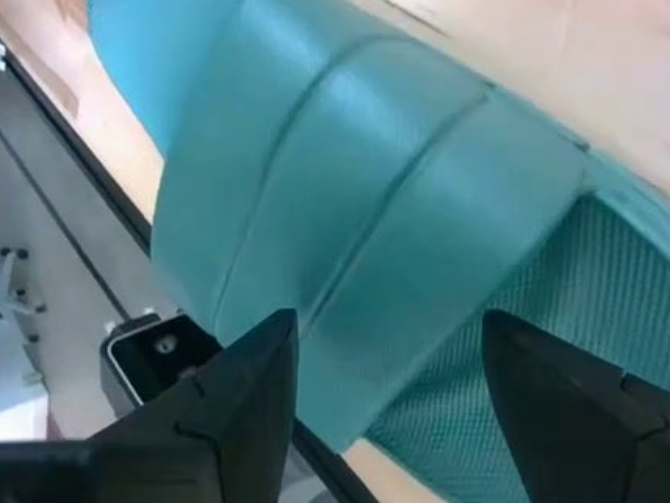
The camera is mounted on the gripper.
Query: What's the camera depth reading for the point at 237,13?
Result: 9.7cm
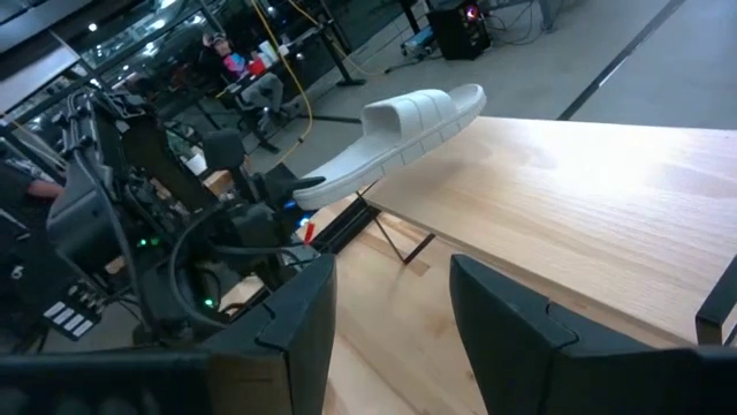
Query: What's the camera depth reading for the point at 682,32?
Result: 217.1cm
